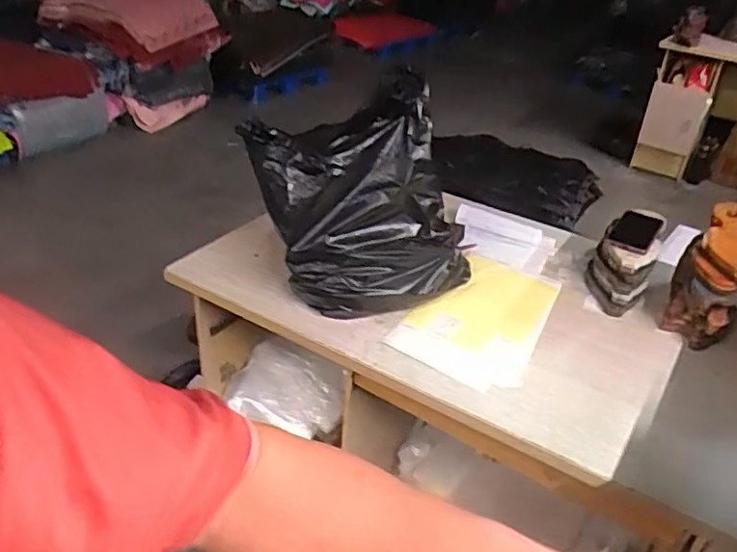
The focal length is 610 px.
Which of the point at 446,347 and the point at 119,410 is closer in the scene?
the point at 119,410

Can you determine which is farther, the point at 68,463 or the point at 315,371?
the point at 315,371

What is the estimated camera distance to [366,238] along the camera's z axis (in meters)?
1.02

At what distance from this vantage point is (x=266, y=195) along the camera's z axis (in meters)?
1.06

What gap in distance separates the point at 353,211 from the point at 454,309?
0.26 metres

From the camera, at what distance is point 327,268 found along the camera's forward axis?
101.9cm

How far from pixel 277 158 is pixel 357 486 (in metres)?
0.74

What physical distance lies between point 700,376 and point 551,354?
26.2 cm

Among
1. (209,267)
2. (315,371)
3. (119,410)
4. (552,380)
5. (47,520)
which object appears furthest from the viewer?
(315,371)

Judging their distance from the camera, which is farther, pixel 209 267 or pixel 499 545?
pixel 209 267

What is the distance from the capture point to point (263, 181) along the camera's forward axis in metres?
1.05

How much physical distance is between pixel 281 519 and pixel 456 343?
71.4 centimetres

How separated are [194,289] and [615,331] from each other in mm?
779

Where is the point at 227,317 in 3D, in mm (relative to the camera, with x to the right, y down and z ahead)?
(-287, 84, 1244)

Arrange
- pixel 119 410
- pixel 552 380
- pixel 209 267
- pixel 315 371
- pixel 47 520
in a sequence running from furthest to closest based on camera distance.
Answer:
pixel 315 371 > pixel 209 267 > pixel 552 380 > pixel 119 410 > pixel 47 520

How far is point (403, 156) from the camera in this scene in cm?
100.6

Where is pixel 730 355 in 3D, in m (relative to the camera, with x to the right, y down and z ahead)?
(0.616, 0.136, 1.033)

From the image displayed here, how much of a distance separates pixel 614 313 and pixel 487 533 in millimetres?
905

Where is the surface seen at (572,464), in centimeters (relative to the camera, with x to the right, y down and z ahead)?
(28.2, 26.1, 84.1)

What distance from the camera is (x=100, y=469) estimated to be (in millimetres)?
279

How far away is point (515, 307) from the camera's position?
3.669ft

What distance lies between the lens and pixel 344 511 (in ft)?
1.16

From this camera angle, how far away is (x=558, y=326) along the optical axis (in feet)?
3.67
